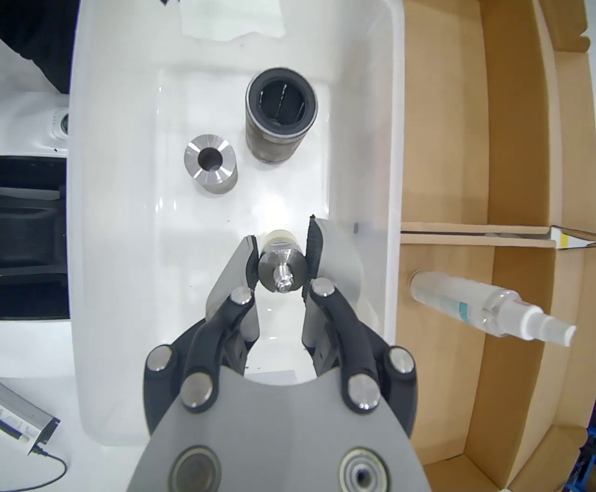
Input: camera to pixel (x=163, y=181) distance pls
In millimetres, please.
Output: 204
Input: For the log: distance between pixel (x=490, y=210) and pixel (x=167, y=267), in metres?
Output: 0.373
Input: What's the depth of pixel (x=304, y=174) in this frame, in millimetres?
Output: 229
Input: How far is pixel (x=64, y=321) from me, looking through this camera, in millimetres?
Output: 381
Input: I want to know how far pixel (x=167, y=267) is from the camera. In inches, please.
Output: 8.2
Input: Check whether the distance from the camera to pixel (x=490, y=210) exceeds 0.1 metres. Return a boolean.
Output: true
